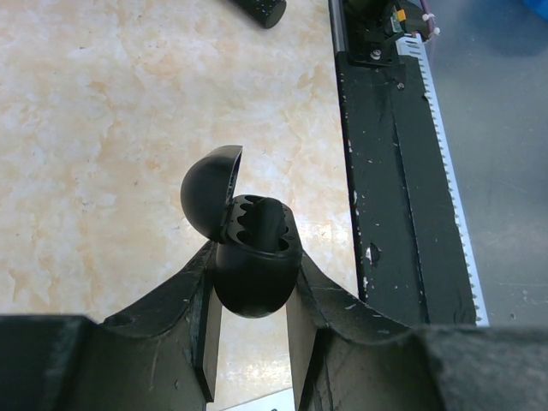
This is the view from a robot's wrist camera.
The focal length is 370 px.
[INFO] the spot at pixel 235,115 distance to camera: 41 cm
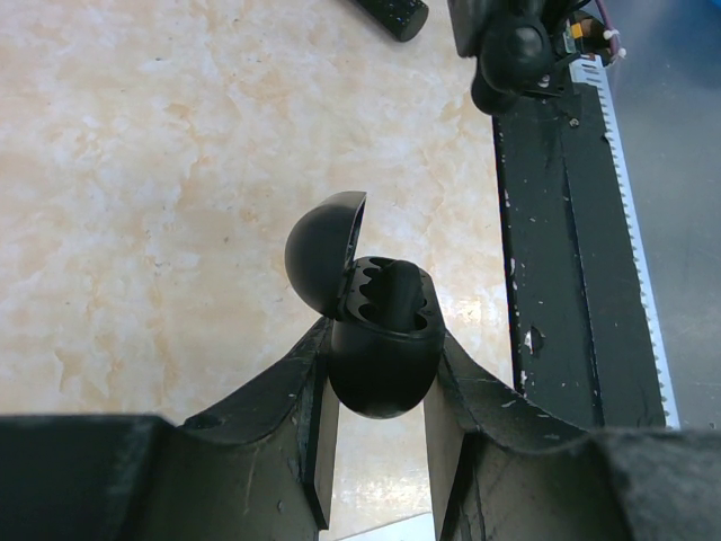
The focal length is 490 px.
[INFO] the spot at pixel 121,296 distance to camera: 34 cm
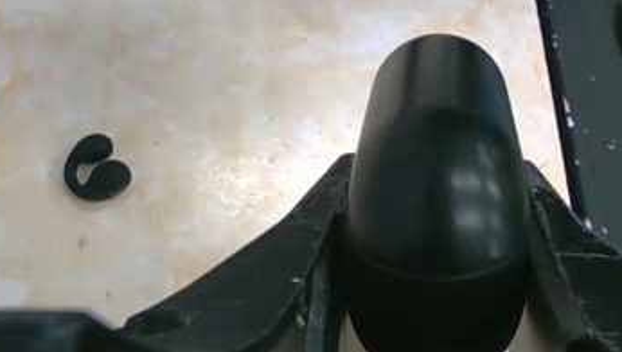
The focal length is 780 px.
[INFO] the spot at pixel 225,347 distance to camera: 7 cm
